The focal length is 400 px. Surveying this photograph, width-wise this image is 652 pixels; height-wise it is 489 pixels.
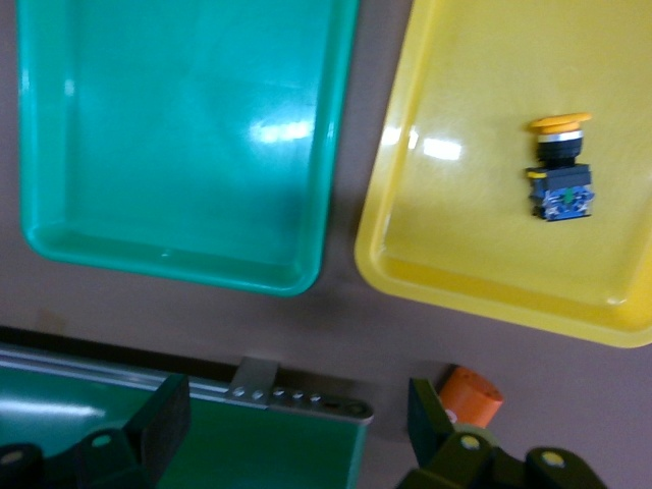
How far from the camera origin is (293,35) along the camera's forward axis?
0.309 meters

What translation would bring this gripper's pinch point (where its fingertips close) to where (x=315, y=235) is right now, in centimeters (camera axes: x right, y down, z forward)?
(0.0, -6.8, 15.8)

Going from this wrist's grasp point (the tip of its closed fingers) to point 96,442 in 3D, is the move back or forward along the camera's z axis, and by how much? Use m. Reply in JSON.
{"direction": "back", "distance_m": 0.059}

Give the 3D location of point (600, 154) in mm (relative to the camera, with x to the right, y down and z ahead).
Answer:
(221, -75, 317)

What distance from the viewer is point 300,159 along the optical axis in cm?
32.8

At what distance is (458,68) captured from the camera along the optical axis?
1.009ft

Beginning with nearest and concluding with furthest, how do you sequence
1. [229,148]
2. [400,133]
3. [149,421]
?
[149,421], [400,133], [229,148]

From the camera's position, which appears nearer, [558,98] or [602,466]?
[558,98]

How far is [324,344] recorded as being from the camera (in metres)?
0.361

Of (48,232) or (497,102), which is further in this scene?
(48,232)

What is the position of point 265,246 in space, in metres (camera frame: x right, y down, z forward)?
(-0.055, 0.000, 0.345)

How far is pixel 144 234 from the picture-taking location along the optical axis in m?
0.347

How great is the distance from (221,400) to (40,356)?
15.6 cm

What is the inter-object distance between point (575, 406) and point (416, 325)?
16.9 cm

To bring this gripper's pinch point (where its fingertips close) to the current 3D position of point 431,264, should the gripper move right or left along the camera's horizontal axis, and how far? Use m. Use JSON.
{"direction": "right", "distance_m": 0.100}

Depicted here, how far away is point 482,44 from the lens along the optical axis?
0.995ft

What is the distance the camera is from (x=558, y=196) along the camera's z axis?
299mm

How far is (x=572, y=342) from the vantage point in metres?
0.350

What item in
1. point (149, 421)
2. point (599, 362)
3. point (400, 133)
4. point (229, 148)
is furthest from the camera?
point (599, 362)

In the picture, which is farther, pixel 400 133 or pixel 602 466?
pixel 602 466

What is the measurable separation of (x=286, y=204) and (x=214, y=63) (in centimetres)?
12.7

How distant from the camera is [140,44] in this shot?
12.46 inches

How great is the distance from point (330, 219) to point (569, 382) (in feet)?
0.869

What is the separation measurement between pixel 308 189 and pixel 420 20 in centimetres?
15.0

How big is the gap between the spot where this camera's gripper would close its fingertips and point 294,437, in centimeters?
16.7

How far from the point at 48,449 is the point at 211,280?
18.5 centimetres

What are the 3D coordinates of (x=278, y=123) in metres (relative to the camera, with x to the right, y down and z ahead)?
(-0.041, -0.101, 0.323)
